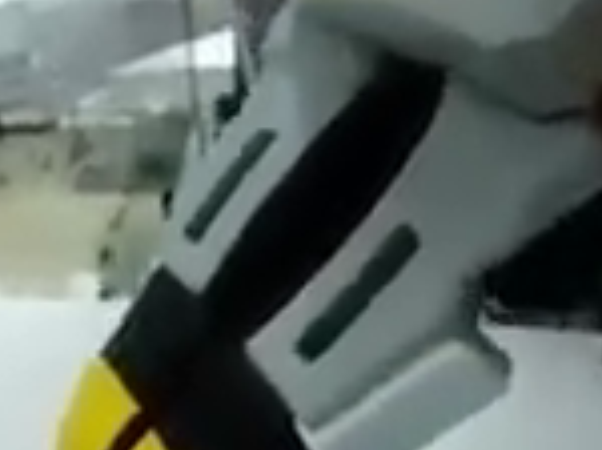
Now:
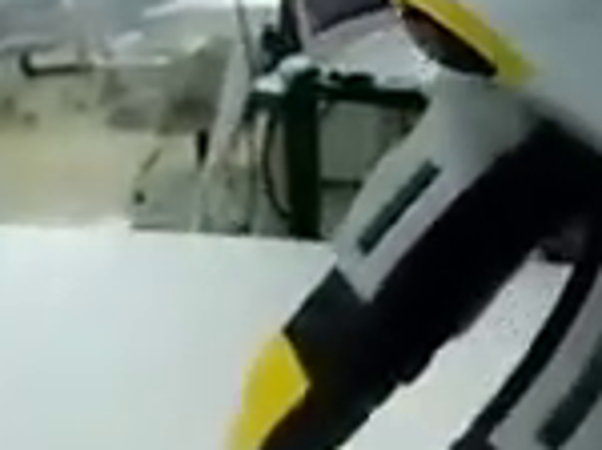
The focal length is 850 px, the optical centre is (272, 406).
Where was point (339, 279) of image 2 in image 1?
moved
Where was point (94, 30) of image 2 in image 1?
[61, 89]
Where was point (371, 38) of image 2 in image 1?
hidden
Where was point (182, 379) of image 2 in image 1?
hidden
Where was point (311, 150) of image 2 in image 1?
hidden
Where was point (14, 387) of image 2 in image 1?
out of view
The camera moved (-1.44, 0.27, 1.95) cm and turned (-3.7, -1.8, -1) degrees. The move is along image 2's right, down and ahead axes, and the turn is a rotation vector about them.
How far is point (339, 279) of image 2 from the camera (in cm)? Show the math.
In image 1: it moved, so can't triangulate
Depth by eye ≈ 20.2 cm
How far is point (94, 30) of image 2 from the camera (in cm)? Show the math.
In image 1: (61, 89)
Lens distortion: too large to triangulate
Depth by eye ≈ 412.6 cm
